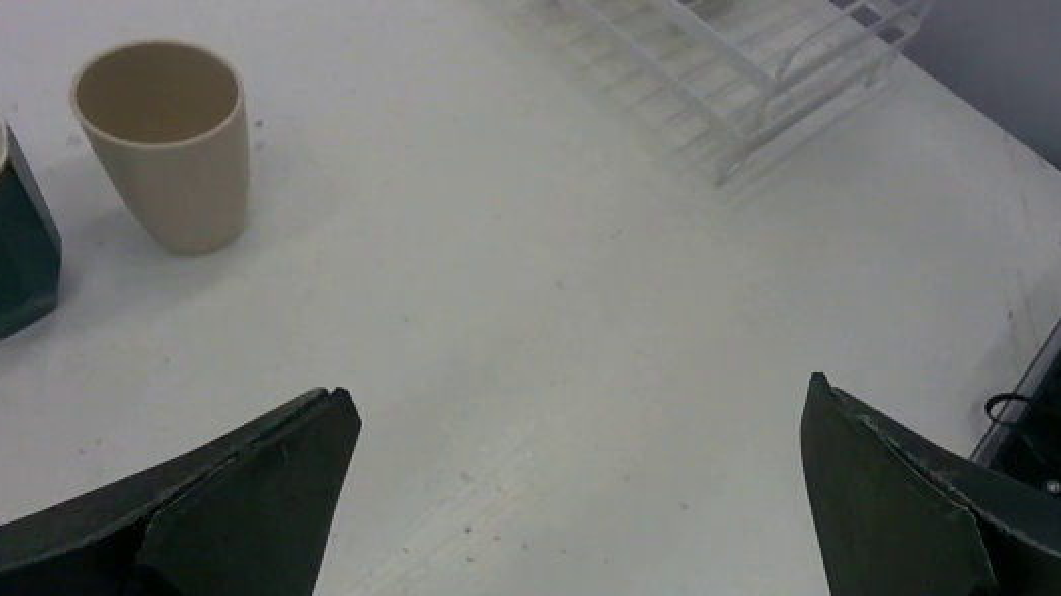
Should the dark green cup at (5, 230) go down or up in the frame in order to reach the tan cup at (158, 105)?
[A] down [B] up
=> B
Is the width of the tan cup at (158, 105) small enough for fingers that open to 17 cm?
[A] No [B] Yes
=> B
